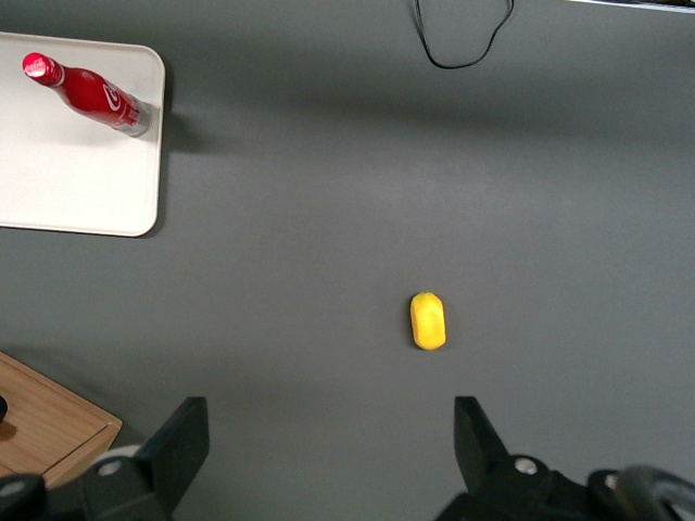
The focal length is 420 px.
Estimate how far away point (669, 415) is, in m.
0.64
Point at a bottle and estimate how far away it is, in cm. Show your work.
Location: (90, 94)
Opposite edges: (75, 111), (97, 74)
Size in pixels = sqrt((97 - 75)^2 + (111 - 74)^2) = 43 px
Physical size: about 4.9 cm
Depth = focal length * physical size / size in pixels = 420 * 4.9 / 43 = 47.9 cm
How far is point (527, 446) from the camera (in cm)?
63.8
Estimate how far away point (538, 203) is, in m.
0.62
